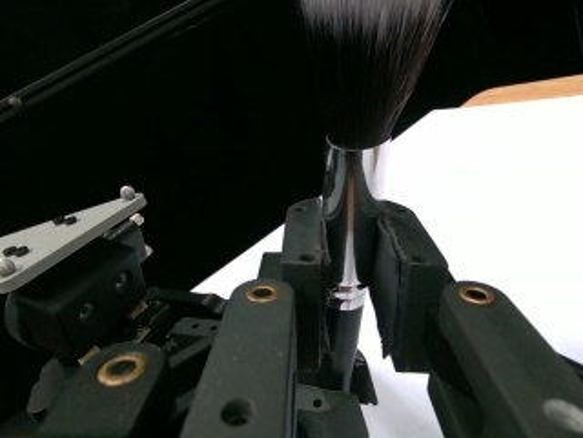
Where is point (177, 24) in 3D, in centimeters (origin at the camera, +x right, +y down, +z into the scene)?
(-26.4, -45.2, 93.3)

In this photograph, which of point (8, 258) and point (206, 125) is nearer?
point (8, 258)

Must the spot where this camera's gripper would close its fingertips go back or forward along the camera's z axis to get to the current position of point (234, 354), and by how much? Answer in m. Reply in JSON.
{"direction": "back", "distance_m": 0.056}

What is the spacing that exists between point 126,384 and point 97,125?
3.180 feet

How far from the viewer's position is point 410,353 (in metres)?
0.08

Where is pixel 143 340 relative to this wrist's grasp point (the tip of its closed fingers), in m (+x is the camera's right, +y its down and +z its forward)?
(-0.076, 0.044, 0.056)

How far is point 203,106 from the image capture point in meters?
0.99

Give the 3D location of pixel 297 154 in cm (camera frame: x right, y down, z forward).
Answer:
(2.0, -18.0, 110.6)

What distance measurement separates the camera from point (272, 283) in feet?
0.24

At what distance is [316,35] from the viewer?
6.9 cm

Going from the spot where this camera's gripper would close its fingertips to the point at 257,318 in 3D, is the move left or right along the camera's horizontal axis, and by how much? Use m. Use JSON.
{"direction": "left", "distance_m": 0.020}

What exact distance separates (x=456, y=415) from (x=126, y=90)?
994mm

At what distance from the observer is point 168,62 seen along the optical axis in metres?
0.94

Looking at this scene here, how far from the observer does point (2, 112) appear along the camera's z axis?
2.758 feet

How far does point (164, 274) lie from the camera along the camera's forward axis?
1.02 m

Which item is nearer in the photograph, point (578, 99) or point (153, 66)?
point (578, 99)

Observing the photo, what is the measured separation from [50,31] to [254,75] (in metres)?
0.45

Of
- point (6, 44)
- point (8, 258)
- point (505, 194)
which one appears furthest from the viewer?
point (6, 44)

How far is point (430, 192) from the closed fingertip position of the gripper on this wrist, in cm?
29.0

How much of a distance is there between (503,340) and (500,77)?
1.54 meters

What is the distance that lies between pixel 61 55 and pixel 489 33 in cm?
125.5

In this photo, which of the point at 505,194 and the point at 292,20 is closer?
the point at 505,194

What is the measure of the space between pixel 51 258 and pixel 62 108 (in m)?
0.86

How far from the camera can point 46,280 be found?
0.16 metres

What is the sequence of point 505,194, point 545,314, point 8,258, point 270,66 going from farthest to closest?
point 270,66, point 505,194, point 545,314, point 8,258

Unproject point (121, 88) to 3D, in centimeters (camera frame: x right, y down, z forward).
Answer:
(-38.2, -29.4, 90.9)

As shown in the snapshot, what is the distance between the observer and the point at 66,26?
866mm
